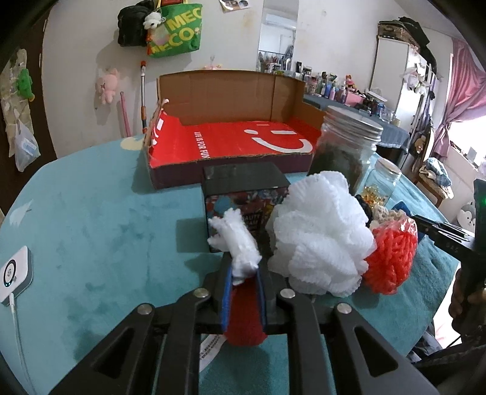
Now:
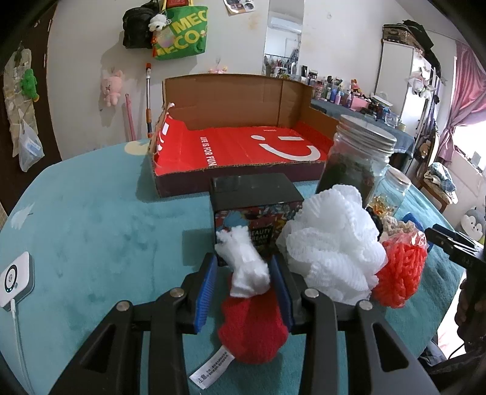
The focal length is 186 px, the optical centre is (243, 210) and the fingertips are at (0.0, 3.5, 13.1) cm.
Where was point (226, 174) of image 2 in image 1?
[218, 164]
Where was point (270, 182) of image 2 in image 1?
[258, 169]
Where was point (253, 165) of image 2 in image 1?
[245, 156]
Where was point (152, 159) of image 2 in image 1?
[147, 152]
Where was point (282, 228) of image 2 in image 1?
[270, 213]
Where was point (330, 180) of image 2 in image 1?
[318, 168]
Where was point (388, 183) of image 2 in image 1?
[379, 174]
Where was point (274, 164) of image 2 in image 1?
[265, 155]
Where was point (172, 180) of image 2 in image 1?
[166, 172]
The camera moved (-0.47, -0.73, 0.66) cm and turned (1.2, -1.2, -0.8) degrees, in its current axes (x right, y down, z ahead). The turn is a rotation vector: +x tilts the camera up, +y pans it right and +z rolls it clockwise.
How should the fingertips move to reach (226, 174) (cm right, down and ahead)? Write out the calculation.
In image 1: (218, 164)
Lens distortion: small
With the camera's turn undone = (218, 164) rotated by (-1.2, 1.2, 0.8) degrees = (223, 168)
Shift in y = 168 − 174 = -6 px, too small to triangulate
Estimated depth ≈ 21.6 cm
Right of the camera = (x − centre x) × depth / focal length = (226 − 243) × 21.6 / 186 = -2.0 cm
Down from the camera = (y − centre y) × depth / focal length = (174 − 210) × 21.6 / 186 = -4.2 cm
From the fingertips = (right, down, depth) − fingertips = (-2.0, -4.2, 21.6) − (0.0, 3.5, 13.1) = (-2.0, -7.7, 8.5) cm
Between the fingers? no
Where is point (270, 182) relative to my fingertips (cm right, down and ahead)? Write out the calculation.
In image 1: (258, 169)
Lens distortion: small
With the camera's turn undone = (258, 169) rotated by (-1.2, 1.2, 0.8) degrees = (262, 173)
Shift in y = 173 − 182 = -9 px, too small to triangulate
Estimated depth ≈ 14.5 cm
Right of the camera = (x − centre x) × depth / focal length = (270 − 243) × 14.5 / 186 = 2.1 cm
Down from the camera = (y − centre y) × depth / focal length = (182 − 210) × 14.5 / 186 = -2.2 cm
From the fingertips = (right, down, depth) − fingertips = (2.1, -2.2, 14.5) − (0.0, 3.5, 13.1) = (2.1, -5.7, 1.4) cm
Between the fingers? no
